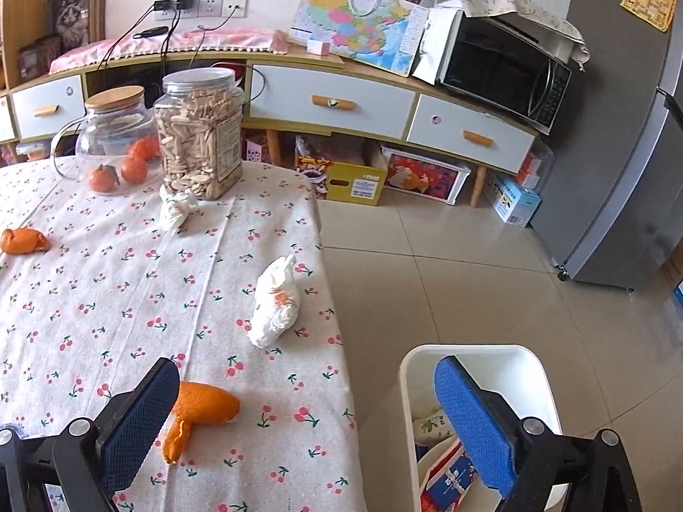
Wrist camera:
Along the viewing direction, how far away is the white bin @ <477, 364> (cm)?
35.1 centimeters
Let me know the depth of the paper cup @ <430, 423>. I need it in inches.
16.7 inches
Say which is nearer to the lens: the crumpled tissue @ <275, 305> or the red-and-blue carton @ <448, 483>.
the crumpled tissue
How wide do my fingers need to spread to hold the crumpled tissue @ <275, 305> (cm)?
4.0 centimeters
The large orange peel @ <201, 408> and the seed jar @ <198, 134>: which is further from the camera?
the seed jar
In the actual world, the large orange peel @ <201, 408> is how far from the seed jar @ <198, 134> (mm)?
282 millimeters
